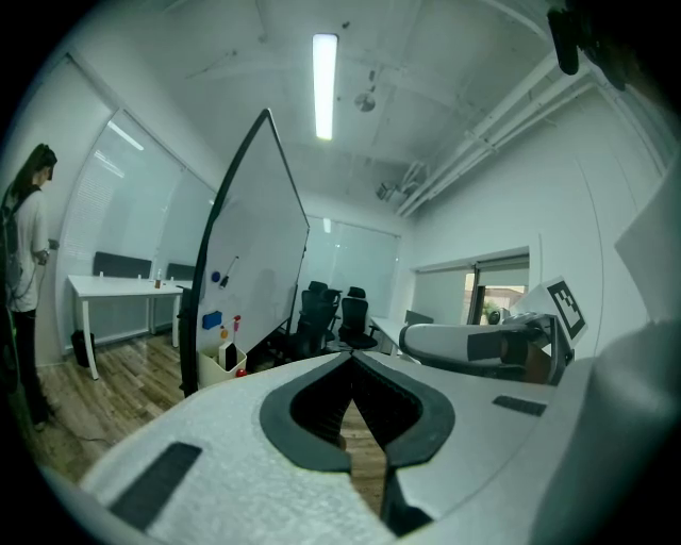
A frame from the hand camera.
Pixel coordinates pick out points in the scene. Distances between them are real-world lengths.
[INFO] spatial distance the spot at pixel (450, 204) to the spot at pixel (233, 212): 8.9 ft
[INFO] range to the spot at pixel (233, 212): 1.3 ft
[INFO] the spot at pixel (453, 291) depth (from camera): 6.4 ft
[INFO] proximity winner the spot at pixel (246, 149) vs the spot at pixel (365, 334): The spot at pixel (246, 149)
[INFO] farther from camera (the spot at pixel (377, 332) vs the spot at pixel (450, 204)): The spot at pixel (377, 332)
[INFO] the spot at pixel (413, 129) observed depth: 5.9 ft
